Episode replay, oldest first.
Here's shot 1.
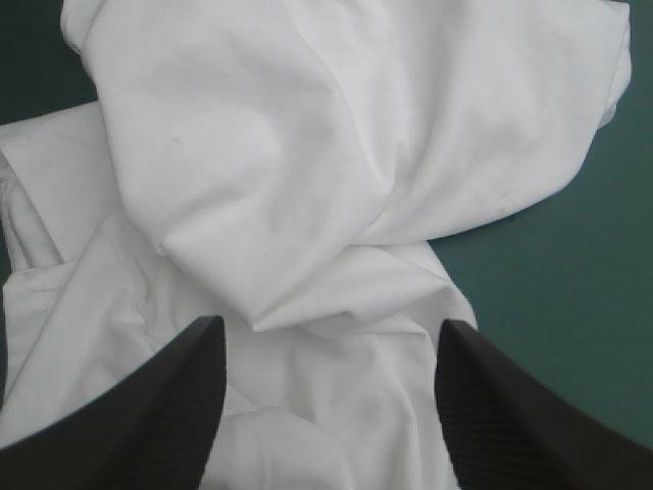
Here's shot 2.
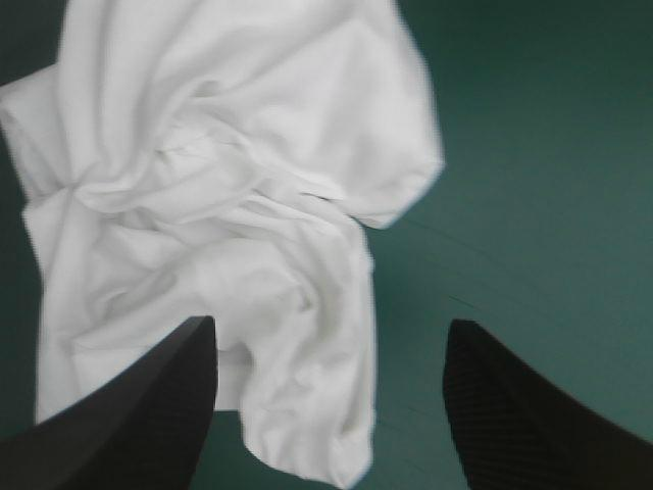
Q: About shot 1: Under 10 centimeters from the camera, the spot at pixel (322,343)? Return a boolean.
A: False
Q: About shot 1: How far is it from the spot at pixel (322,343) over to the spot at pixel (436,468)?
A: The distance is about 7.1 centimeters.
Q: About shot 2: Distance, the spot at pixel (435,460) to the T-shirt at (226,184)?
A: Straight line: 19.6 centimeters.
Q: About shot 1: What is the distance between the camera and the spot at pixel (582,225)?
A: It's about 24.3 centimeters away.
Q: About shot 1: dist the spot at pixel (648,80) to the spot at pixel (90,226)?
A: I'd say 28.6 centimeters.
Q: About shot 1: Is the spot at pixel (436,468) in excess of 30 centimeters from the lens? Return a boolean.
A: False
